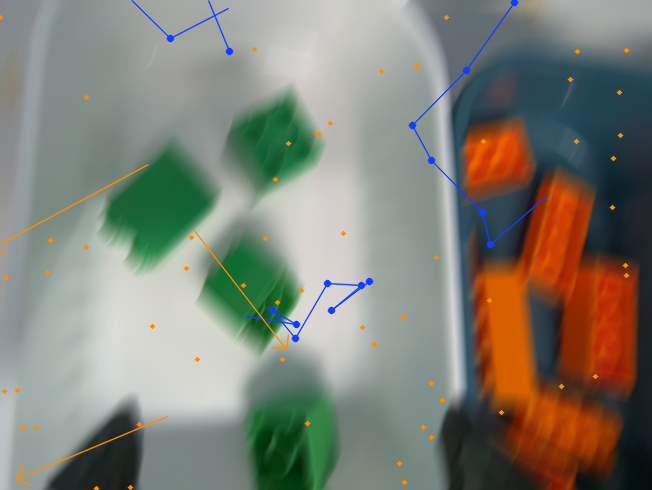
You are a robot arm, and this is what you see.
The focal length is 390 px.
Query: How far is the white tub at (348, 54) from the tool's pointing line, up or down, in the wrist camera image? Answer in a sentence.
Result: The up/down move of the end effector in its own frame that lines it up with the white tub at (348, 54) is 5.6 centimetres up.
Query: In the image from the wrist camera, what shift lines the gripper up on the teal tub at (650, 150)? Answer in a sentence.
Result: To center the teal tub at (650, 150) on the tool axis, the gripper moves 21.3 centimetres right and 0.6 centimetres up.
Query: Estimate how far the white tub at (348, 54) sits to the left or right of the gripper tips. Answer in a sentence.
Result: Lining my fingers up with the white tub at (348, 54) takes a sideways move of 3.4 centimetres right.
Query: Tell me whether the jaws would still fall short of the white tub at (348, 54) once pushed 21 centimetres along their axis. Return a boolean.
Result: false
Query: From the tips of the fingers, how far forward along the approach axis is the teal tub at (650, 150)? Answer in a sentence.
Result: The along-axis distance from the fingertips to the teal tub at (650, 150) works out to 14.9 centimetres.
